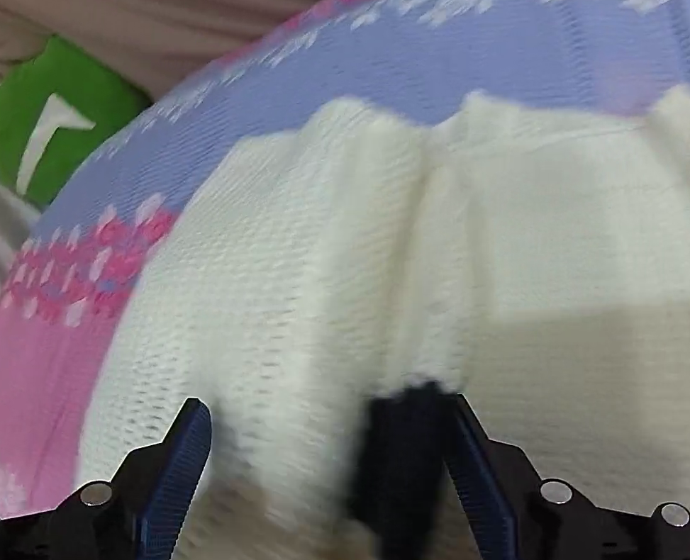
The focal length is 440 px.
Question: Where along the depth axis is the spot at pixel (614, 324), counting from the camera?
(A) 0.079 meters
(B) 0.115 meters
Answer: B

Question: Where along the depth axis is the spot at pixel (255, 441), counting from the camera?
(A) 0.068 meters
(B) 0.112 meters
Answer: B

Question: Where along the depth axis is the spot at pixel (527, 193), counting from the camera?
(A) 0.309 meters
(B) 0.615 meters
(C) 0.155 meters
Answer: C

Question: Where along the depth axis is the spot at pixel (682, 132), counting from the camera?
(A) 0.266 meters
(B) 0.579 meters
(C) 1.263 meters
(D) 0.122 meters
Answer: D

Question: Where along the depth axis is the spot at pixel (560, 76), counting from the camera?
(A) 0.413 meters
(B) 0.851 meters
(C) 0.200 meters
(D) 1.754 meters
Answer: C

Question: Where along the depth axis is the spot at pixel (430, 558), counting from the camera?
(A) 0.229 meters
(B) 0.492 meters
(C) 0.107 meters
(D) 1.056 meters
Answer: C

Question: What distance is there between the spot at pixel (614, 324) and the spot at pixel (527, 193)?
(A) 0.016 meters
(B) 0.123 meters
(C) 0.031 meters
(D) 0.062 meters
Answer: D

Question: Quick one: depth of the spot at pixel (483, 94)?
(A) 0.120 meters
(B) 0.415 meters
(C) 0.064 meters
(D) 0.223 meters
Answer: D

